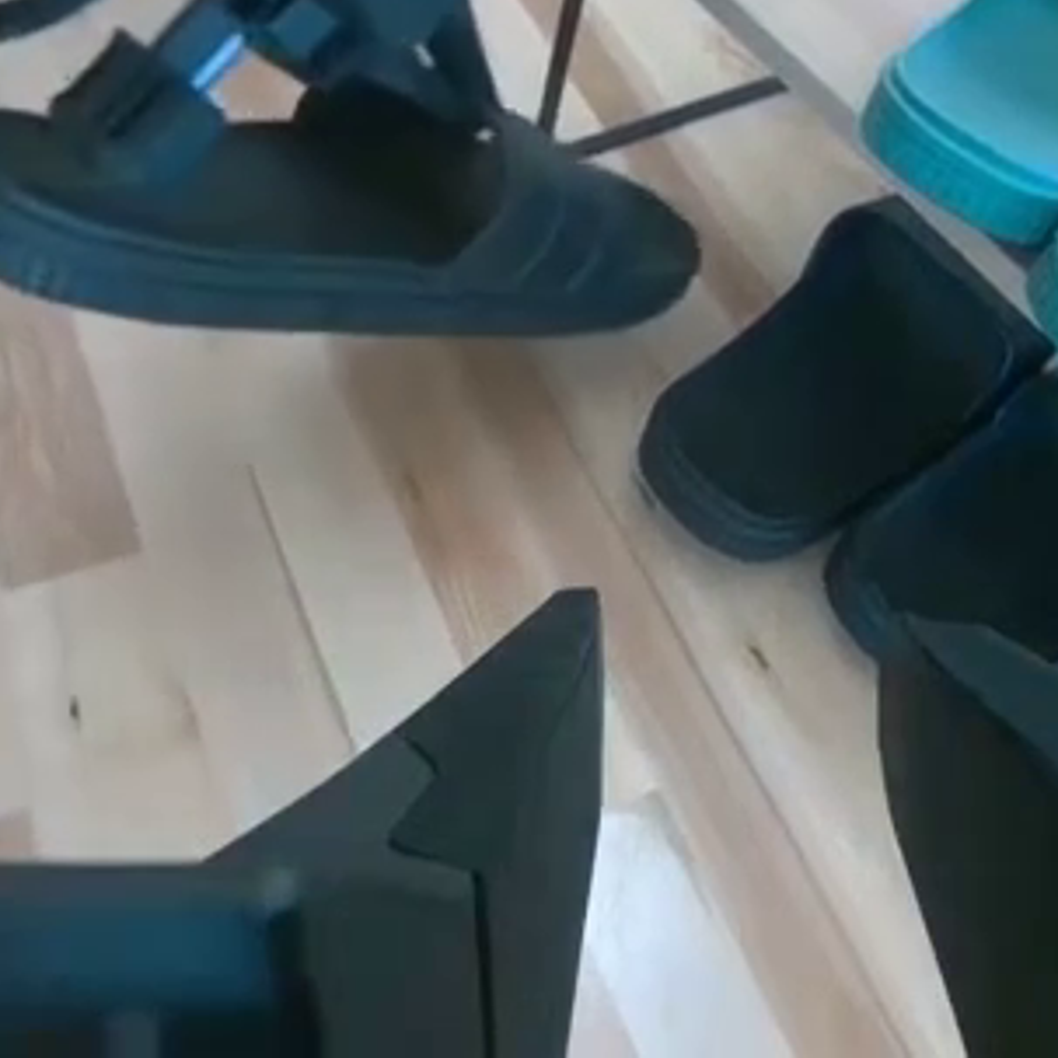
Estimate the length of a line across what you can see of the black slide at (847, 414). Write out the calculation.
Real span ≈ 8.8 cm
Endpoints: (756, 323), (906, 473)
Apparent span = sqrt((906 - 756)^2 + (473 - 323)^2) = 212 px
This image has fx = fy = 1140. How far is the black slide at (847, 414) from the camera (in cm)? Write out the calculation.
Distance = focal length * real span / apparent span = 1140 * 8.8 / 212 = 47.3 cm
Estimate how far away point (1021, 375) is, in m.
0.472
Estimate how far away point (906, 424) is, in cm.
45.5
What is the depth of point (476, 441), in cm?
44.8
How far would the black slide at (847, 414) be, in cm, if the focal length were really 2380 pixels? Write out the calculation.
Distance = focal length * real span / apparent span = 2380 * 8.8 / 212 = 98.8 cm
